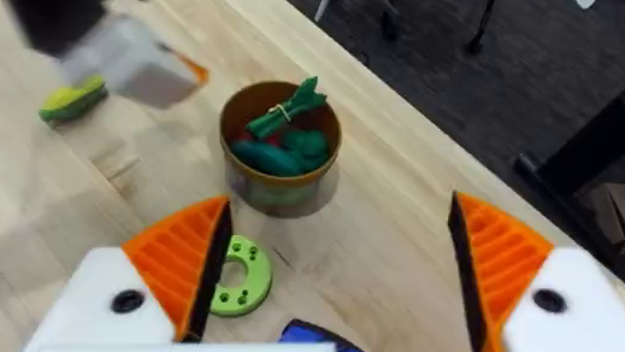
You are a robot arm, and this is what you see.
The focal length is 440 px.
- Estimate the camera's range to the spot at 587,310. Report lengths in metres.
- About 0.110 metres.
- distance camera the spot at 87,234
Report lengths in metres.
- About 0.507 metres.
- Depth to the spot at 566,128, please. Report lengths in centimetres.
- About 192.9 centimetres.
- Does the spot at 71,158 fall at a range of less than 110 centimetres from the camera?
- Yes.
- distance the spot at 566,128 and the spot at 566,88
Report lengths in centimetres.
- About 26.3 centimetres.
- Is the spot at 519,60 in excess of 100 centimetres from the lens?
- Yes.
